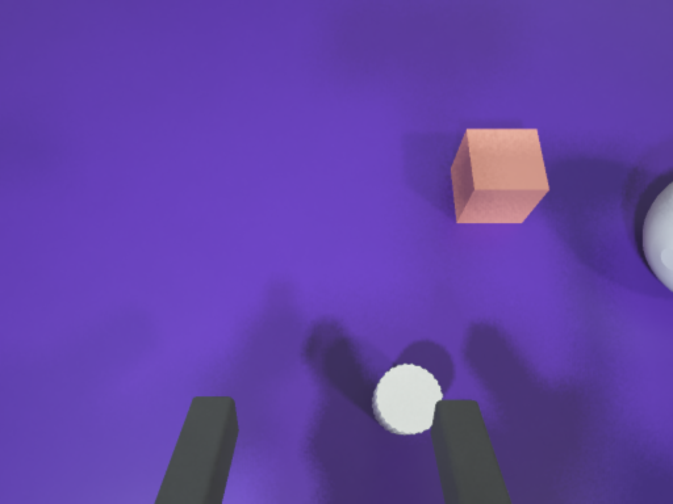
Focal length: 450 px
Between the cap at [406, 399] and the block at [497, 176], what's closest to the camera?
Answer: the cap
how about pixel [668, 152], is it farther than 10 centimetres from the camera
(yes/no)
Answer: yes
What's the distance to pixel [401, 151] from the camera position? (Unit: cm)
Answer: about 22.3 centimetres
Let me know the depth of pixel [109, 38]. (Unit: cm)
Answer: about 25.5 centimetres
I'd like to know the distance between the block at [497, 176] and the cap at [406, 399]. (Unit: cm)
Answer: about 9.6 centimetres
Tell me how far into the scene pixel [394, 15] sits, measured from the camera. (Unit: cm)
Answer: about 26.1 centimetres
Which one is farther, camera-wise: pixel [154, 398] or pixel [80, 169]?
Answer: pixel [80, 169]
